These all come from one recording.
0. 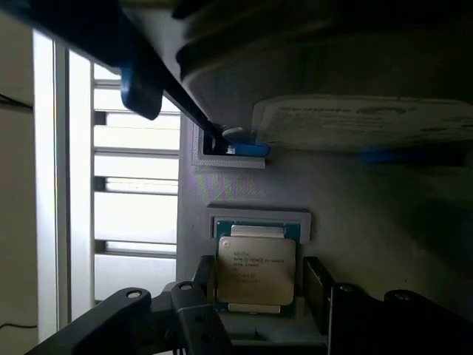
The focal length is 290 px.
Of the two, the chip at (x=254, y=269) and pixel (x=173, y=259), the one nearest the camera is the chip at (x=254, y=269).
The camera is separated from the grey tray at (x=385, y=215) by 16.4 cm.
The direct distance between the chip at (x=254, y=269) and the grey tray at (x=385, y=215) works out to 8.0 cm.
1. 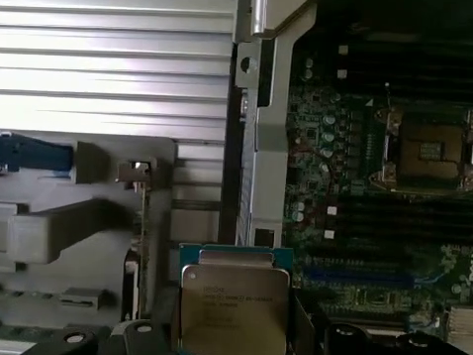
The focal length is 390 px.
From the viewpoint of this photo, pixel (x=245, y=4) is 23.5 cm away.
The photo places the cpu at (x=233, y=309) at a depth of 13.8 cm.
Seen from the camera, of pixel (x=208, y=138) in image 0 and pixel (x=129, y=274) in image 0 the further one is pixel (x=129, y=274) in image 0.
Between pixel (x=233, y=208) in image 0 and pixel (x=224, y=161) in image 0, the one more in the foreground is pixel (x=224, y=161) in image 0.
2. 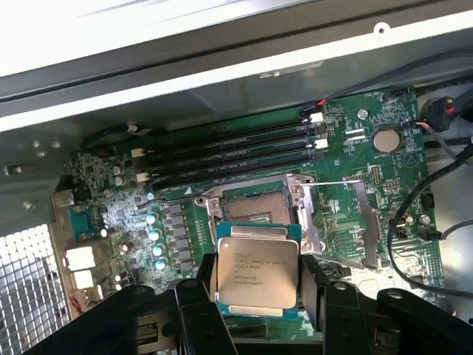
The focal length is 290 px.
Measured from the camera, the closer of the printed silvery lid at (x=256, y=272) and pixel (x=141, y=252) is the printed silvery lid at (x=256, y=272).
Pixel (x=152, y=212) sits 26.3 cm from the camera.
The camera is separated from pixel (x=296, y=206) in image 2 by 24.6 cm.
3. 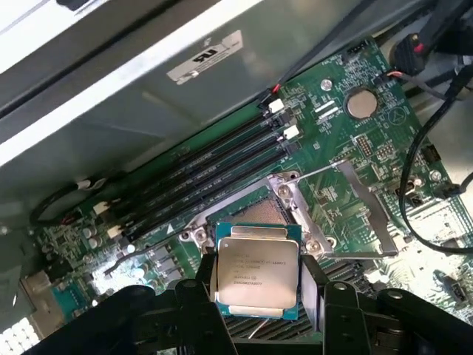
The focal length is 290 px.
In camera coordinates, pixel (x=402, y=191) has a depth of 19.4 cm.
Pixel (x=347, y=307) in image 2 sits 8.8 cm from the camera.
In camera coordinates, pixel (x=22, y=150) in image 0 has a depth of 35.8 cm.
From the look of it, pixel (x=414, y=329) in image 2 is 8.6 cm from the camera.
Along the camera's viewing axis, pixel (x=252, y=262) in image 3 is 14.0 cm out.
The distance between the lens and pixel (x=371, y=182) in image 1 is 36.0 cm.
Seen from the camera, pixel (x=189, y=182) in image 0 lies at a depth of 16.4 cm.
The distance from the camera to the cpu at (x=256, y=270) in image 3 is 14.0 cm.
